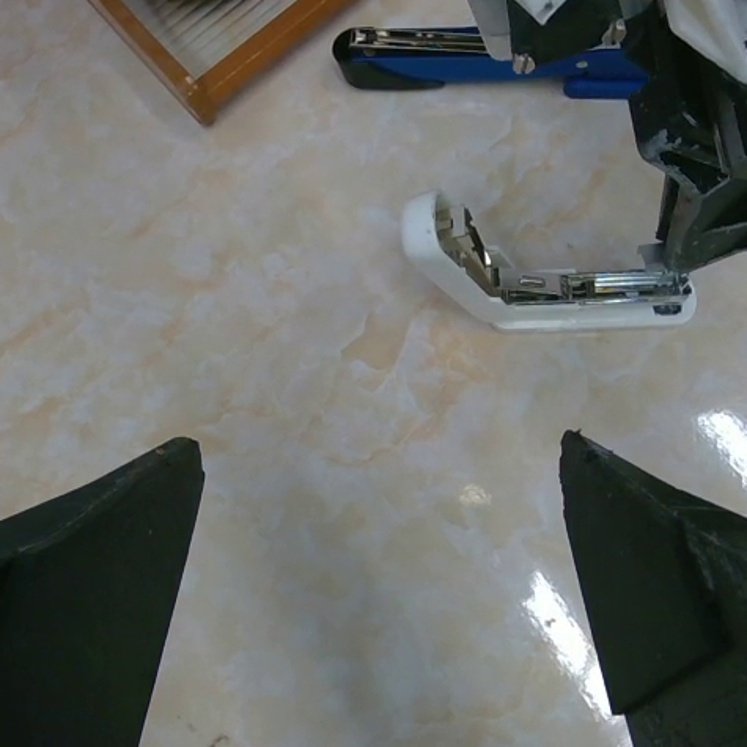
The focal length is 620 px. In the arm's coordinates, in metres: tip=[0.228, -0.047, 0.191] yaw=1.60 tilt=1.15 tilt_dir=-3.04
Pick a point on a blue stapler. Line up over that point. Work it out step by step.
Blue stapler: pixel (381, 58)
Where the gripper would land: (434, 500)
Error right in the image ≈ -0.023 m
Error up in the image ≈ 0.251 m
Image right, in the arm's axes = (cos(yaw), sin(yaw)) = (cos(1.60), sin(1.60)) = (-0.029, 1.000)
Image up, in the arm's axes = (-sin(yaw), cos(yaw)) = (-1.000, -0.029)
Move = error right * image right + error up * image up = -0.023 * (-0.029, 1.000) + 0.251 * (-1.000, -0.029) = (-0.250, -0.030) m
Goal = tip + move = (0.228, -0.047) + (-0.250, -0.030) = (-0.022, -0.077) m
Length of the move = sqrt((-0.250)^2 + (-0.030)^2) = 0.252 m
Already lined up (within 0.02 m)? 0.252 >= 0.02, so no
